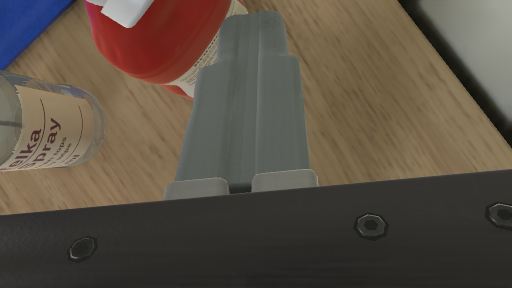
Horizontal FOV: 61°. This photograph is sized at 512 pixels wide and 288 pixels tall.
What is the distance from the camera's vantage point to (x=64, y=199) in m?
0.36

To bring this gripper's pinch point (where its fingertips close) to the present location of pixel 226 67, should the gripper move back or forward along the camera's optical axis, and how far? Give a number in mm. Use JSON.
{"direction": "back", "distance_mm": 34}

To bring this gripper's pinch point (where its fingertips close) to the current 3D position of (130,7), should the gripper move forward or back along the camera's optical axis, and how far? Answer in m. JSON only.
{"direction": "back", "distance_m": 0.025}

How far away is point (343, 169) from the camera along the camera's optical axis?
33.8 cm

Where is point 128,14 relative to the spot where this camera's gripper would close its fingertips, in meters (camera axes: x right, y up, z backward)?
(-0.038, 0.006, 0.023)

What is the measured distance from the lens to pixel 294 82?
108mm

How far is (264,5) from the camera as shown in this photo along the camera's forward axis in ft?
1.13

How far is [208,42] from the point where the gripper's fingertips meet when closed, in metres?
0.10

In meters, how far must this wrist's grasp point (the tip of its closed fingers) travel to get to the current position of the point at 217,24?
0.10

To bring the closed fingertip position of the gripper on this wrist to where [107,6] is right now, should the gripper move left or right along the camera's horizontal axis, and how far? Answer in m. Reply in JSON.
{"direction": "left", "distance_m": 0.044}

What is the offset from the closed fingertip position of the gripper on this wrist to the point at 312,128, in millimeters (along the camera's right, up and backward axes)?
(43, -20, -191)

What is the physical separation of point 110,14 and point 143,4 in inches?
0.54

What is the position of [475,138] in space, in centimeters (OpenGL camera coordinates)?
(16.4, 0.4, -32.7)

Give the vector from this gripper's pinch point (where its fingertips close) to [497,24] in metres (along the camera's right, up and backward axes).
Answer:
(0.145, 0.040, -0.114)

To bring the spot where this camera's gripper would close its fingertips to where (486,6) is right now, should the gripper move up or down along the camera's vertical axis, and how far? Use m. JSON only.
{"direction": "up", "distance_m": 0.050}

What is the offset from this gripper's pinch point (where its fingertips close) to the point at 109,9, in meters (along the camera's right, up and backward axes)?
(-0.043, 0.007, 0.022)

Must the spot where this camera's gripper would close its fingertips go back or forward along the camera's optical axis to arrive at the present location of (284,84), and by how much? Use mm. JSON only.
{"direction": "back", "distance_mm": 43}

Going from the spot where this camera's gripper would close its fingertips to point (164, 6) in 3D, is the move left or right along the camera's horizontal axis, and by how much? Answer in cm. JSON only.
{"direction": "left", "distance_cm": 4.0}
